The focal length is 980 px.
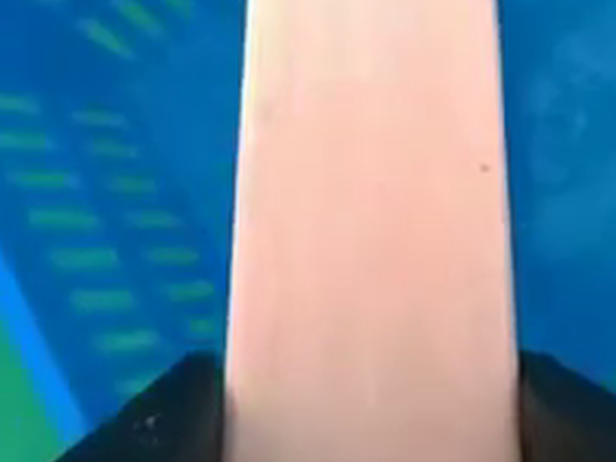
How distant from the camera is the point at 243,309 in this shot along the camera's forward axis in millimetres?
92

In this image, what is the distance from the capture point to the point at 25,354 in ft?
0.404

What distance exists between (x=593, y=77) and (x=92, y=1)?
85mm

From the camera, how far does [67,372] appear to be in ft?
0.404

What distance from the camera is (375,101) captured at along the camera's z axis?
10.1cm

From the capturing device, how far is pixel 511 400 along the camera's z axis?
0.317 feet

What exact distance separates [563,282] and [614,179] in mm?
19

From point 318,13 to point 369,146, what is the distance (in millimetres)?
17

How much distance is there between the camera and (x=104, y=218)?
0.499ft

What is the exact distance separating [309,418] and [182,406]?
0.039 ft

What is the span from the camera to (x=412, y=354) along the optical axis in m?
0.091

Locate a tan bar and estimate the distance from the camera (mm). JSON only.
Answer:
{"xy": [369, 234], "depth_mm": 95}

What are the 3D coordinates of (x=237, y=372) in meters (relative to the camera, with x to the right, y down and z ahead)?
(-0.007, 0.013, 0.090)

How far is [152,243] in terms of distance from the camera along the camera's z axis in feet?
0.527

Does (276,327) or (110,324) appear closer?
(276,327)

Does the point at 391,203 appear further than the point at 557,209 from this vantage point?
No

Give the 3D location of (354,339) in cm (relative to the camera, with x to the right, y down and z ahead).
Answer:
(0.4, 1.0, 9.1)
